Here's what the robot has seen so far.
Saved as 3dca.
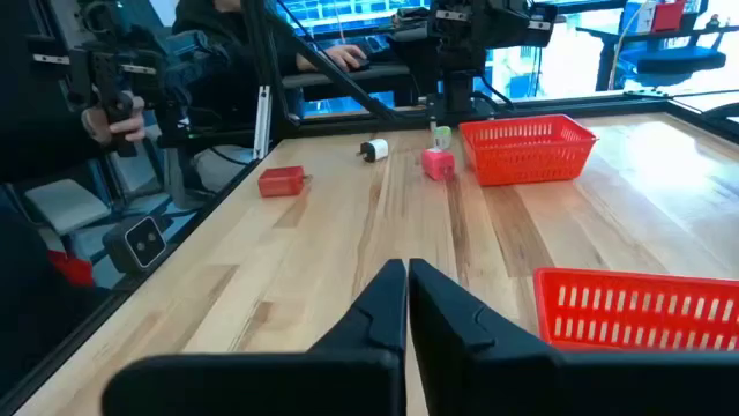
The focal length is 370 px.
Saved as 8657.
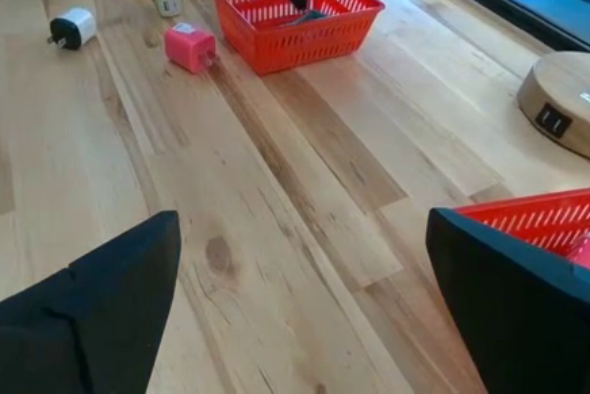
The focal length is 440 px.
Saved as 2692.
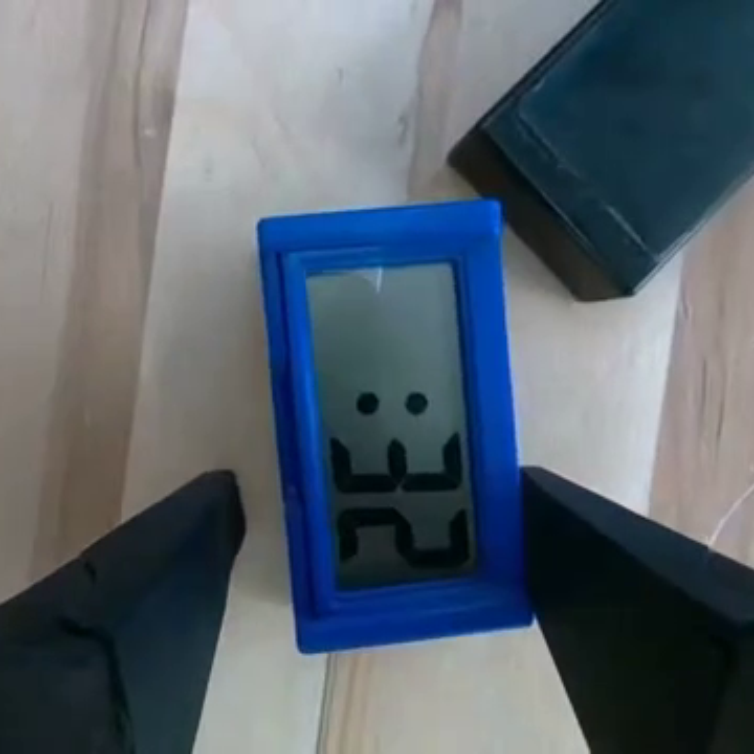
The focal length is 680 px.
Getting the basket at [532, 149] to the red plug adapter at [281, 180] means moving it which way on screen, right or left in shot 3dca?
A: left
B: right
A: left
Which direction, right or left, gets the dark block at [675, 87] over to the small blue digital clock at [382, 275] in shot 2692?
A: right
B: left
B: left
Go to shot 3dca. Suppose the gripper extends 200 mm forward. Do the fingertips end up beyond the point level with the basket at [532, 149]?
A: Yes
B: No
B: No
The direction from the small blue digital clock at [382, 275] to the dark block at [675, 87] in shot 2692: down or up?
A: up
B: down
A: up
